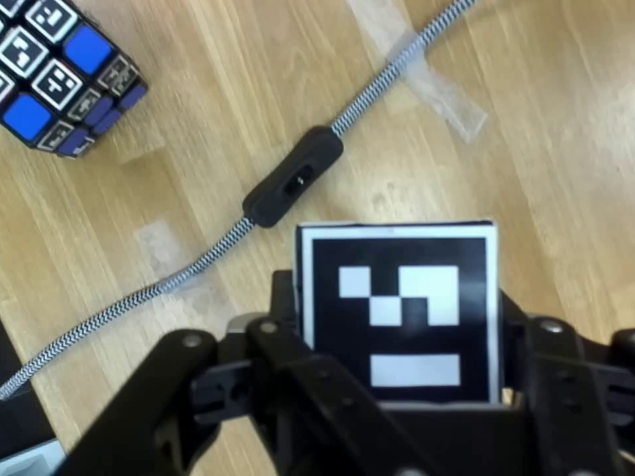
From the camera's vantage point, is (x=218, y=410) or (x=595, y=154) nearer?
(x=218, y=410)

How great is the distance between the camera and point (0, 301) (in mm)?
249

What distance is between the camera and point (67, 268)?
249 mm

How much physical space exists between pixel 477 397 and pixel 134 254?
7.31 inches

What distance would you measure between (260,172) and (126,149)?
0.228 feet

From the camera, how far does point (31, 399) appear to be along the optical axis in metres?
0.993

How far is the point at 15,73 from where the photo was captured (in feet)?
0.609

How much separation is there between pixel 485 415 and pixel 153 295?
0.619ft

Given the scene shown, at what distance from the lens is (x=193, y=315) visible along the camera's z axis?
0.255 m

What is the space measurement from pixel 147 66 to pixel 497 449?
22.9 cm

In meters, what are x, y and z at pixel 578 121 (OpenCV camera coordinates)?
(0.135, -0.060, 0.260)

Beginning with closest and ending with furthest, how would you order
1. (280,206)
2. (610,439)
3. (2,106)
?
(610,439) < (2,106) < (280,206)

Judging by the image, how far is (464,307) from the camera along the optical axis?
13.2 cm

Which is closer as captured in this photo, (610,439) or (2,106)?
(610,439)

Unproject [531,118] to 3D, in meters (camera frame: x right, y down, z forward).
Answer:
(0.110, -0.062, 0.258)

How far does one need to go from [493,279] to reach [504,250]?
0.142 meters

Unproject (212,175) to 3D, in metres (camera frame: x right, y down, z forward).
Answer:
(-0.054, -0.032, 0.249)

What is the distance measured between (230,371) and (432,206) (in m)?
0.174

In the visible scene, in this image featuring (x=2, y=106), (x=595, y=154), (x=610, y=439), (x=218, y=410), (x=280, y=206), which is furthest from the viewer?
(x=595, y=154)

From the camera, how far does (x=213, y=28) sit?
0.787 ft

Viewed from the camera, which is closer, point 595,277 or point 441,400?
point 441,400

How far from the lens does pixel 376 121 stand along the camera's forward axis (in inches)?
9.90

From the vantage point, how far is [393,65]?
24.4 cm
